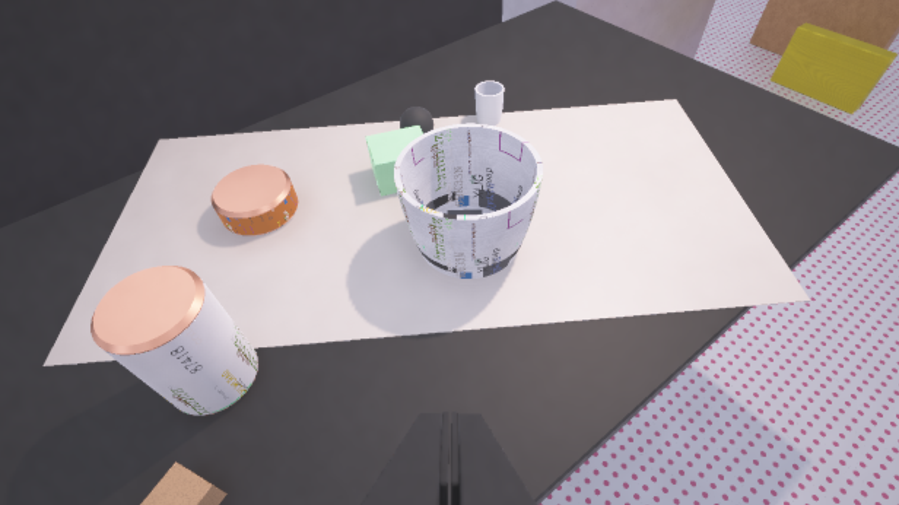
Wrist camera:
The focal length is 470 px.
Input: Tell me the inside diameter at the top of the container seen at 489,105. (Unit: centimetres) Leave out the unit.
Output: 3
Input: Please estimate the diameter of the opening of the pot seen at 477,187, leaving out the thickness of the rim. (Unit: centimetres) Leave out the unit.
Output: 12
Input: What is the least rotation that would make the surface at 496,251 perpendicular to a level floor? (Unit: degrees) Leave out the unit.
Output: 9
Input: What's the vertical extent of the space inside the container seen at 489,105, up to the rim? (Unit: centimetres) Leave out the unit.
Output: 4
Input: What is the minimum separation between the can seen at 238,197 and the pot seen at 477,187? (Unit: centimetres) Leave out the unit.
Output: 14
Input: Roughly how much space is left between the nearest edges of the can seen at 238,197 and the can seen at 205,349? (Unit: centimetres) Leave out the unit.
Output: 13
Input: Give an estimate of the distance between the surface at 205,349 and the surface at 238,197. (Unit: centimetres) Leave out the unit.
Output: 22
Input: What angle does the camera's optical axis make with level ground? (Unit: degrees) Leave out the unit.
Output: 49
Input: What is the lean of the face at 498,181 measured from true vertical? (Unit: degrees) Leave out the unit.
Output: 10
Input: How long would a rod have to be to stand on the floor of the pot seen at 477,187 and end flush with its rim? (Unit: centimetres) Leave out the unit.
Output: 9
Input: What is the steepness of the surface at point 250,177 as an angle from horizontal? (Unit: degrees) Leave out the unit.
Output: 0
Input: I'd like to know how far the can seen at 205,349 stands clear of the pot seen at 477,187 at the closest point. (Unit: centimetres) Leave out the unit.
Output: 17
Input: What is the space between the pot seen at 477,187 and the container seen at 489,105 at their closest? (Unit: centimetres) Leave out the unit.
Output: 14
